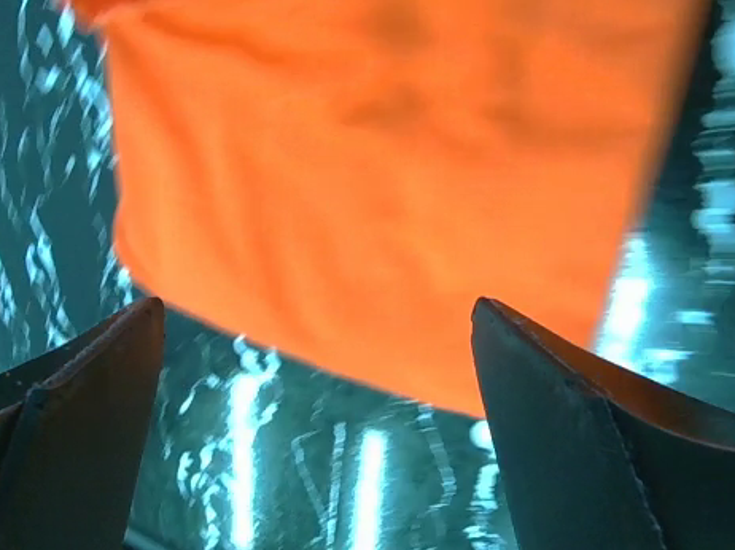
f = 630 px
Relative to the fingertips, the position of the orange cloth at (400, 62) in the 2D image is higher.
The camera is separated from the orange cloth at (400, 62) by 224 millimeters.
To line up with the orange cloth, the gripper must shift right.
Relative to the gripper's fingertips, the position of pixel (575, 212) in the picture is higher.
